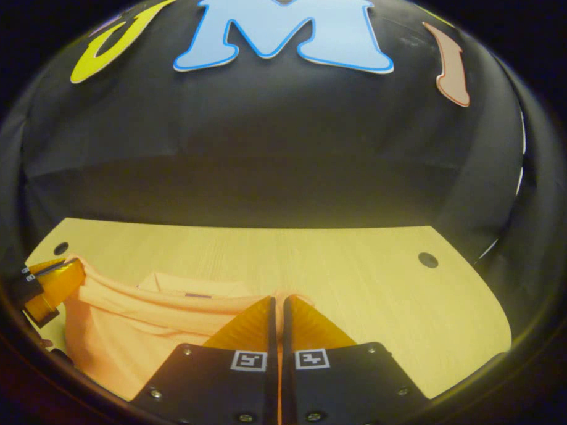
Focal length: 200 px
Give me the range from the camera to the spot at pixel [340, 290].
26.1 cm
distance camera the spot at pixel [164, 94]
22.3 cm
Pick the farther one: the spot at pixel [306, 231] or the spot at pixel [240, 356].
the spot at pixel [306, 231]
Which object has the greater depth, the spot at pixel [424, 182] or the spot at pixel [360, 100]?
the spot at pixel [424, 182]
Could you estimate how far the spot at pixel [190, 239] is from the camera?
33.4 cm
